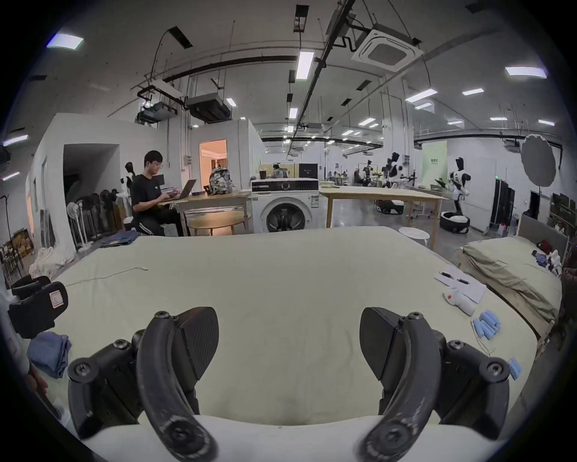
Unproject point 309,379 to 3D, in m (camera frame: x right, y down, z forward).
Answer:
(0.040, 0.272, 0.235)

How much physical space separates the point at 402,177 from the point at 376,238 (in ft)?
12.409

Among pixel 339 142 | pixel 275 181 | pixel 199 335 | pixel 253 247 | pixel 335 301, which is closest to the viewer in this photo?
pixel 199 335

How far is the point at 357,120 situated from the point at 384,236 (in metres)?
8.885

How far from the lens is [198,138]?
17.827 feet

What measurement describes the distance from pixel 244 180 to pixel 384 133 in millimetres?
5914

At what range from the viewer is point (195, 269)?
0.592 metres

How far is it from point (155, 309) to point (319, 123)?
9.596 meters

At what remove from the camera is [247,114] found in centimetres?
741.5

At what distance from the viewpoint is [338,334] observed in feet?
1.094

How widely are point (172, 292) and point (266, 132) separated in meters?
9.206

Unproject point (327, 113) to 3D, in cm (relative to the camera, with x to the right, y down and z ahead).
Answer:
(212.3, -634.6, 768.9)

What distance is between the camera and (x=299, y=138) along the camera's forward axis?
25.086ft

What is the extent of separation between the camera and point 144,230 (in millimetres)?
1305

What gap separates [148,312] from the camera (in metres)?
0.344

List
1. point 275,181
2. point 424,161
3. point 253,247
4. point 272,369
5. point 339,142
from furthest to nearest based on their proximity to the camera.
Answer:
point 339,142
point 424,161
point 275,181
point 253,247
point 272,369

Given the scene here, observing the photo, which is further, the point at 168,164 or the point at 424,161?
the point at 168,164

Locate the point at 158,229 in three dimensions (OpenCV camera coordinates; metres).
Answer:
(-1.235, -0.013, 1.328)

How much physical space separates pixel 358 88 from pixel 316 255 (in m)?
9.090

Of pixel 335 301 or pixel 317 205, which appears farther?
pixel 317 205

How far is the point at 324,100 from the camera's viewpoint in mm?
7306

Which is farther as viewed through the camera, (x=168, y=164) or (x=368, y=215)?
(x=168, y=164)

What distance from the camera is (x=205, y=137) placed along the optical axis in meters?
5.463
